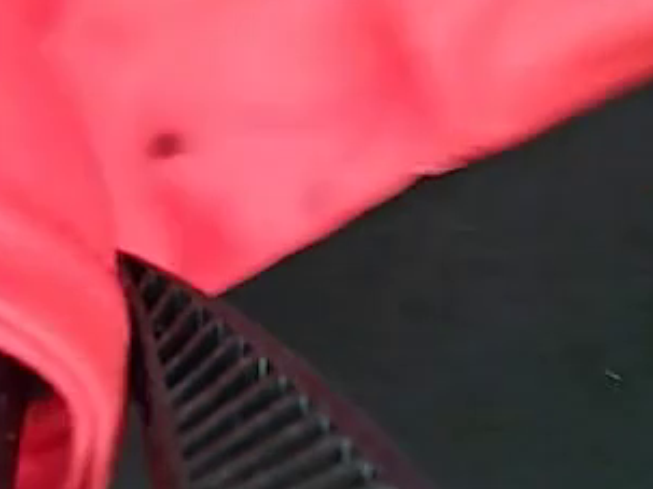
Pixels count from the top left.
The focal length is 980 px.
Question: Point (498, 479) is how far from the camera?
(A) 14.5 centimeters
(B) 25.7 centimeters
(C) 8.2 centimeters
(D) 45.4 centimeters
Answer: (B) 25.7 centimeters

Question: What's the depth to point (641, 311)?
(A) 24.4 centimeters
(B) 12.0 centimeters
Answer: (A) 24.4 centimeters

Question: i need the depth for point (580, 468)
(A) 25.8 centimeters
(B) 16.2 centimeters
Answer: (A) 25.8 centimeters

Question: how far is it point (641, 311) to point (576, 188)
(A) 3.5 centimeters
(B) 5.0 centimeters
Answer: (A) 3.5 centimeters

Question: Which one is farther, camera-wise: point (246, 425) or point (587, 171)?
(A) point (587, 171)
(B) point (246, 425)
Answer: (A) point (587, 171)

